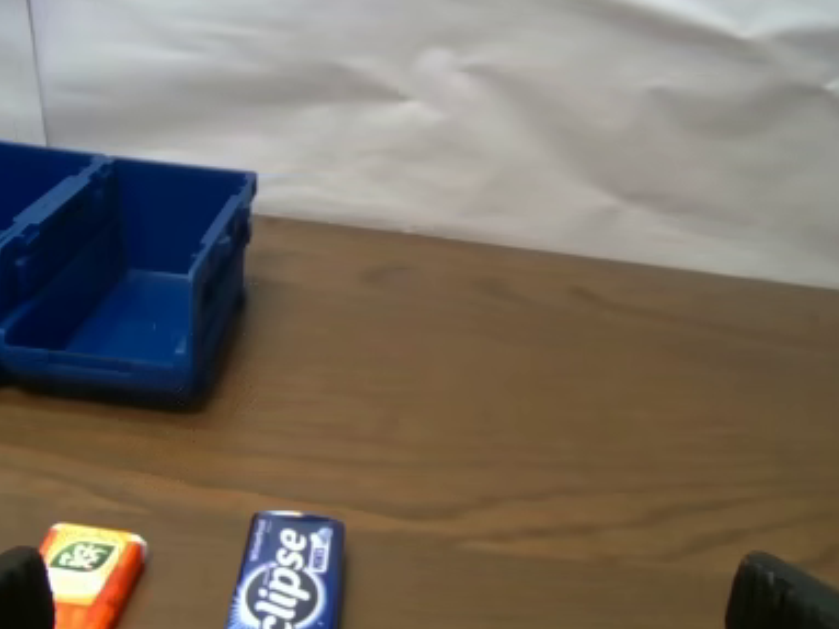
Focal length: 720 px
[request] If the end effector wanted to touch the orange box at (90, 603), how should it shift along each of its own axes? Use inches.
[reply] left: 1.6 inches, down: 0.1 inches, back: 0.3 inches
